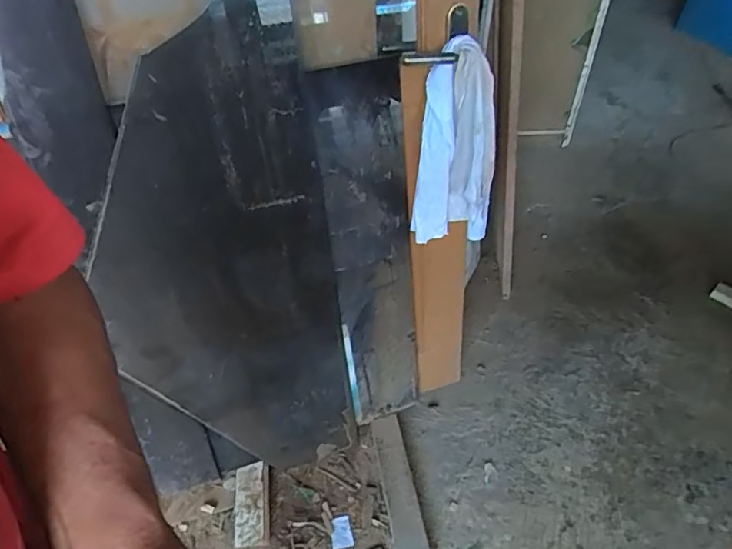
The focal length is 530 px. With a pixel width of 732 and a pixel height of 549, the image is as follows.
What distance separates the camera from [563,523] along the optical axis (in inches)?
49.08

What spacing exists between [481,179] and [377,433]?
70.6 centimetres

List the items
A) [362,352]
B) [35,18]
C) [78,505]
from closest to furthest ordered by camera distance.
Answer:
1. [78,505]
2. [35,18]
3. [362,352]

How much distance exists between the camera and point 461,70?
35.64 inches

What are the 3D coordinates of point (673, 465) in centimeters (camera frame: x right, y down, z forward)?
(77.8, 48.3, 134.0)

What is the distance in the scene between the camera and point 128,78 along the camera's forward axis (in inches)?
31.24

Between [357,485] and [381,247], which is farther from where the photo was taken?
[357,485]

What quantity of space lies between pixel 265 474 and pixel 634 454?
3.082ft

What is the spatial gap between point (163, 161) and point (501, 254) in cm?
110.4

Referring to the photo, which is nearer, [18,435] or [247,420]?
[18,435]

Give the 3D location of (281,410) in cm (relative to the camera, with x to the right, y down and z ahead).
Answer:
(-19.2, 31.1, 120.7)

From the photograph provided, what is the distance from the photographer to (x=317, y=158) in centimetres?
94.2

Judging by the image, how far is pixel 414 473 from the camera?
4.287ft

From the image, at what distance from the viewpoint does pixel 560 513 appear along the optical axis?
126.3 cm

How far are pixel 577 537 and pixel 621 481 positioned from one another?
0.647 ft

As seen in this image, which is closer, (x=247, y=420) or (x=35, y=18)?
(x=35, y=18)

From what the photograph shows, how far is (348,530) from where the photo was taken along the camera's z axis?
121.4 cm

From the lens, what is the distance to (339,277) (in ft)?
3.600

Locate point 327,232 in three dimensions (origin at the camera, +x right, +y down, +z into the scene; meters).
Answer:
(-0.074, -0.081, 1.030)

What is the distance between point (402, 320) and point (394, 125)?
0.443 metres

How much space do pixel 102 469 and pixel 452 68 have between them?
828 millimetres

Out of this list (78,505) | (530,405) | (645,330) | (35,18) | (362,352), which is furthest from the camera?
(645,330)

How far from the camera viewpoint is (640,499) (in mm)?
1277
